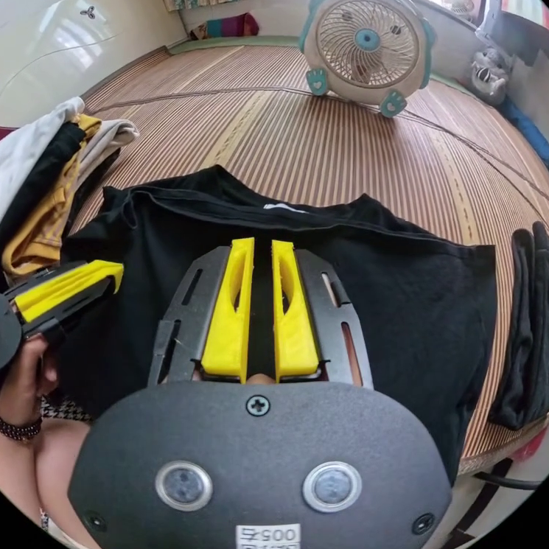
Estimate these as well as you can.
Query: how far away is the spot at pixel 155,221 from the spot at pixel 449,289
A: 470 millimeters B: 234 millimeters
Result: A
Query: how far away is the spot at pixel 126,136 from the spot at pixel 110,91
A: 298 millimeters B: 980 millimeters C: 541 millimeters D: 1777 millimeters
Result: B
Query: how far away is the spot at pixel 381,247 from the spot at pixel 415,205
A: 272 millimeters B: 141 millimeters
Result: B
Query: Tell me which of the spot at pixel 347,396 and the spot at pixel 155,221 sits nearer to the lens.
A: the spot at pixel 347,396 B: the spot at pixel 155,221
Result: A
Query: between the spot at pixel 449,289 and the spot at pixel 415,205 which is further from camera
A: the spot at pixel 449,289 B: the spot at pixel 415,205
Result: B
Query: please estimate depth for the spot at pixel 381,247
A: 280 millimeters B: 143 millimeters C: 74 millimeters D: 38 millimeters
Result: A
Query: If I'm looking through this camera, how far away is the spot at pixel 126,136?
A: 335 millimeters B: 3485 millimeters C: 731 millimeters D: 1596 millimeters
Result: A
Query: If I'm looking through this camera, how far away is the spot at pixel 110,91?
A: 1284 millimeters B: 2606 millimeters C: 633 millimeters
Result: C
